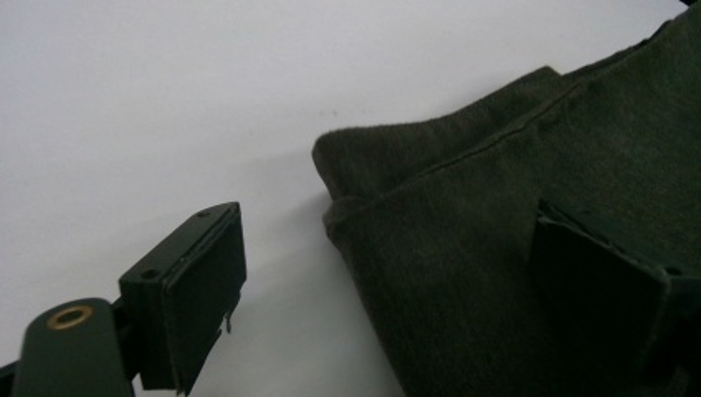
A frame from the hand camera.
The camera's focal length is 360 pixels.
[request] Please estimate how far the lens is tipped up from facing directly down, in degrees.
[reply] 36
